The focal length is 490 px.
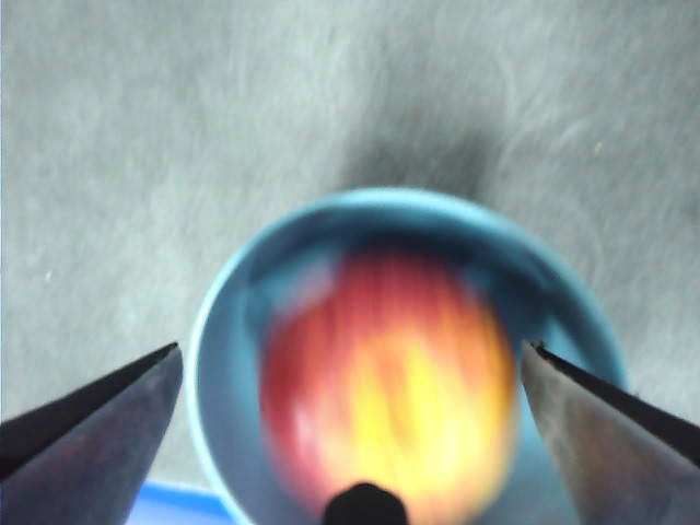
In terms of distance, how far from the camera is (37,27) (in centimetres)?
21.2

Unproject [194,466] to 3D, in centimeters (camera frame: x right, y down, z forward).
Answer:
(-7.4, 9.2, 22.2)

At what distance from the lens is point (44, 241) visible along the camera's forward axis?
0.227 m

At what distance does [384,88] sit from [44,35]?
0.152m

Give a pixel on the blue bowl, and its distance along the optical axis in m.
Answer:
(220, 328), 0.149 m

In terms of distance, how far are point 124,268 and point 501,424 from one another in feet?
0.560

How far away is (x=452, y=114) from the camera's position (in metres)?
0.174

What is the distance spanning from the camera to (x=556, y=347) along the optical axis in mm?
151

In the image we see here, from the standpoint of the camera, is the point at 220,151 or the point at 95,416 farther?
the point at 220,151

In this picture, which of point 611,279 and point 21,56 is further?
point 21,56

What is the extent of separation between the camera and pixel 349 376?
12.9 cm

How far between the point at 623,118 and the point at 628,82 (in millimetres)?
11

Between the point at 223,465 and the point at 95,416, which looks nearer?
the point at 95,416

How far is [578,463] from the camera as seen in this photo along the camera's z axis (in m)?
0.107

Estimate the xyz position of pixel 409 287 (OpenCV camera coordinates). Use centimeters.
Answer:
(1.3, 0.7, 13.0)

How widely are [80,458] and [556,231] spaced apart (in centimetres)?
15.0

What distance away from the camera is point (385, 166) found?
182 mm

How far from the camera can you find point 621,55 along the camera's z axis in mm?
158
